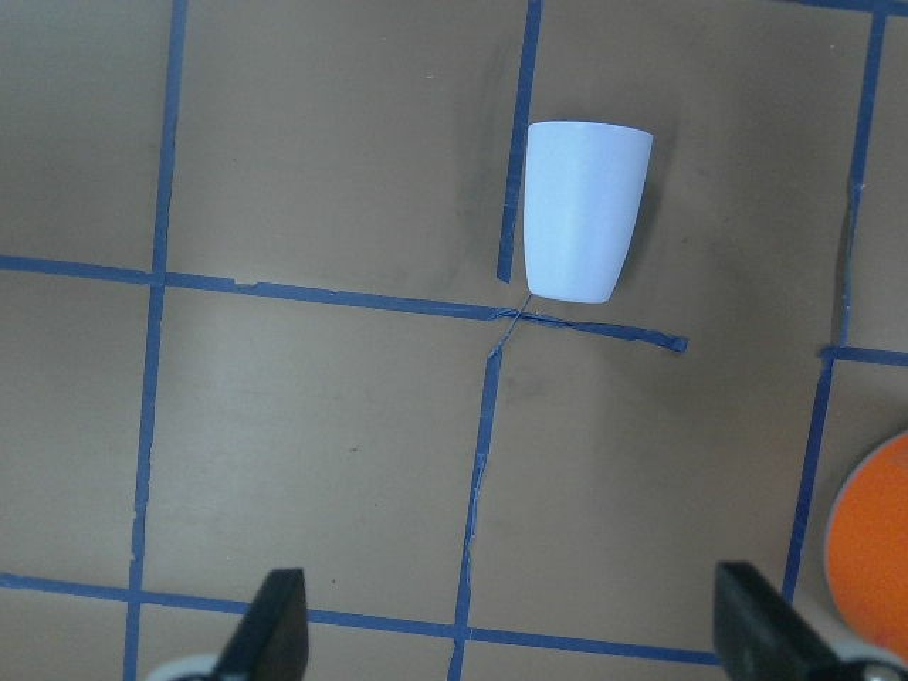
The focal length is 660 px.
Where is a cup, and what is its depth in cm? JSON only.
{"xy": [585, 176], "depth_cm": 39.0}
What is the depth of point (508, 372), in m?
0.470
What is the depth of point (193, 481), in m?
0.480
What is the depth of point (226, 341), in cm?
47.0
